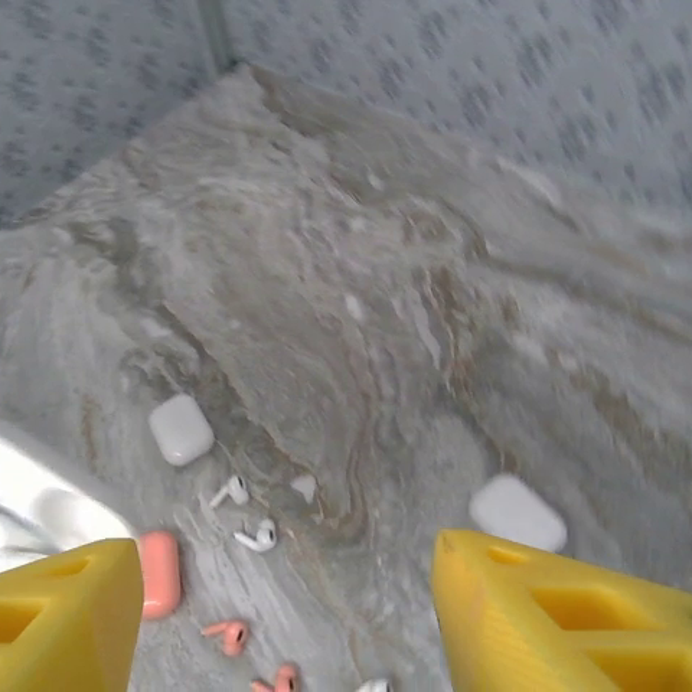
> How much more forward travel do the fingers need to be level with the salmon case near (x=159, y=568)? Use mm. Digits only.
223
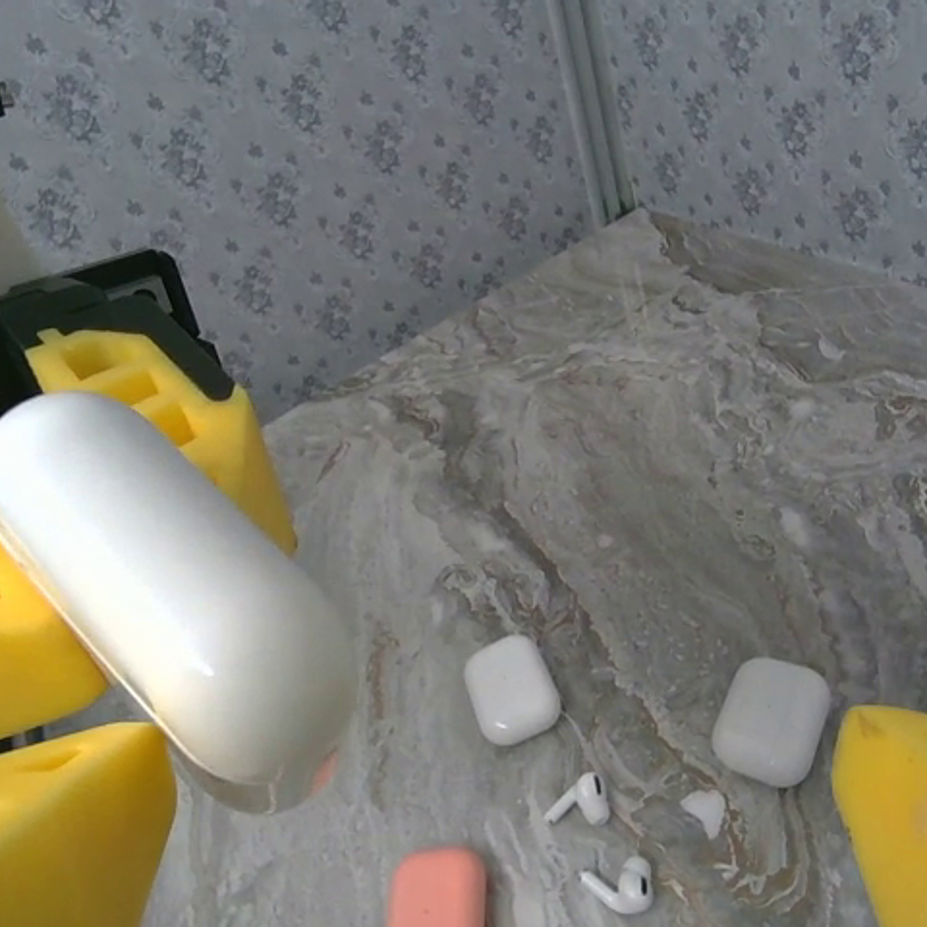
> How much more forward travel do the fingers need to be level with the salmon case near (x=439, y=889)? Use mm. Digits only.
150
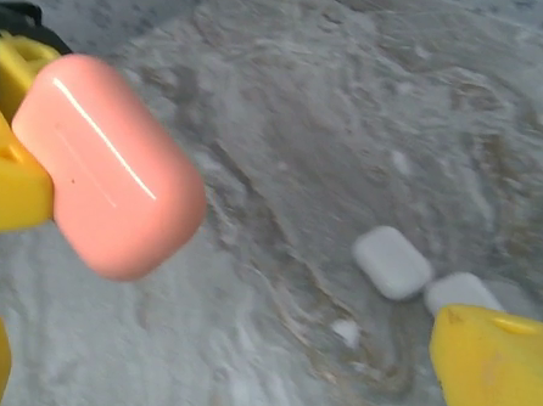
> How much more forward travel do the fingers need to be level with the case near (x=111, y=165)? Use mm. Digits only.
34
